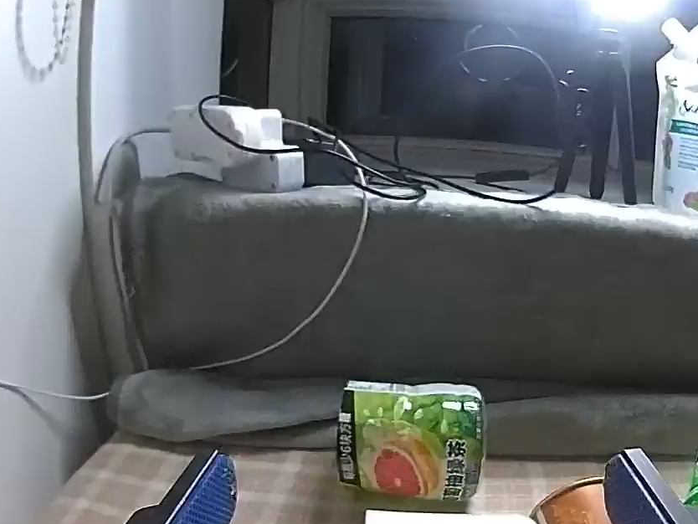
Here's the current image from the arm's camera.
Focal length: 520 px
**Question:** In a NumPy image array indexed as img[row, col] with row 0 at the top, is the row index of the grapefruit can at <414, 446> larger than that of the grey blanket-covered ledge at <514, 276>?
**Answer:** yes

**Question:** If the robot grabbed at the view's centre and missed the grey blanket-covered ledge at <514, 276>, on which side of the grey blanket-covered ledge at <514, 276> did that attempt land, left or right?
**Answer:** left

